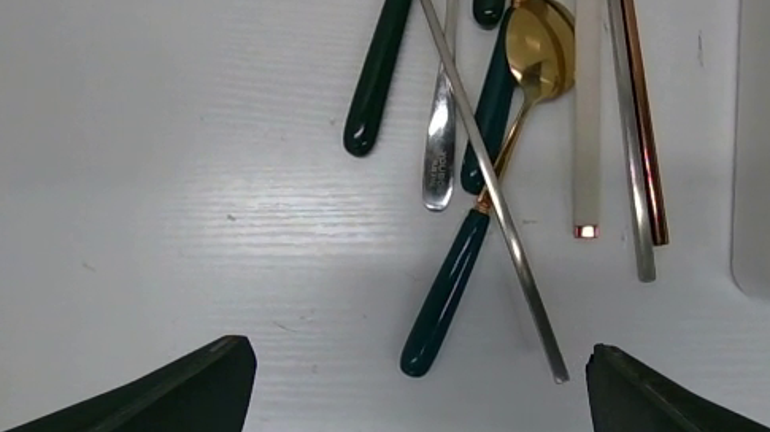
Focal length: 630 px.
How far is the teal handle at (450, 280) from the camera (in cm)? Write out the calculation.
Physical span ≈ 8.1 cm
Edge pixels: (409, 376), (481, 213)
Apparent span = sqrt((481 - 409)^2 + (376 - 213)^2) = 178 px
Distance = focal length * physical span / apparent span = 630 * 8.1 / 178 = 28.7 cm
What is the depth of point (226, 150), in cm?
28.4
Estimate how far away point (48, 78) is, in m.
0.278
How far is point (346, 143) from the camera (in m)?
0.278
